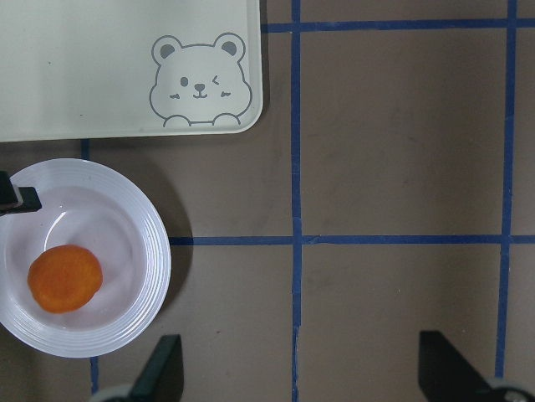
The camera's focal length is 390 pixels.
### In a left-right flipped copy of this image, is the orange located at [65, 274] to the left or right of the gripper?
right

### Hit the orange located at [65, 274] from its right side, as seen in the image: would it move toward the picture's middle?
no

